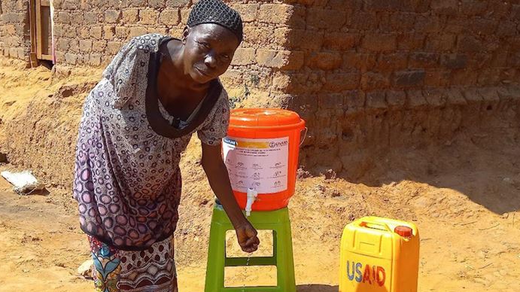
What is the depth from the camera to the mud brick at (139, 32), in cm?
610.0
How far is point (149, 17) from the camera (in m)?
5.863
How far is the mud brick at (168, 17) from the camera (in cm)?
559.4
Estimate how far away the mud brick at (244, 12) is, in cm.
483.6
